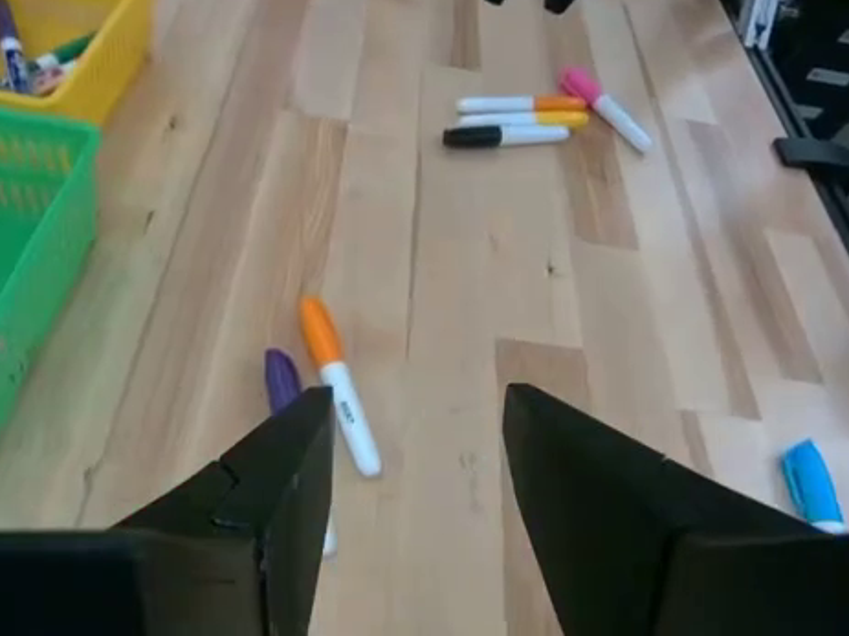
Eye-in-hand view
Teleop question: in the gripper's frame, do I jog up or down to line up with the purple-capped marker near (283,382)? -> down
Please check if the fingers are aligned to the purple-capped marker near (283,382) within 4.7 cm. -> No
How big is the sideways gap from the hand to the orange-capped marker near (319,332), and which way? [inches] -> left 1.3
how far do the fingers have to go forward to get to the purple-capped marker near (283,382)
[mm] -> 130
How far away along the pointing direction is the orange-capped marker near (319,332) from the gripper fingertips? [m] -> 0.153
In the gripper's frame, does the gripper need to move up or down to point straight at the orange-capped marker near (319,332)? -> down
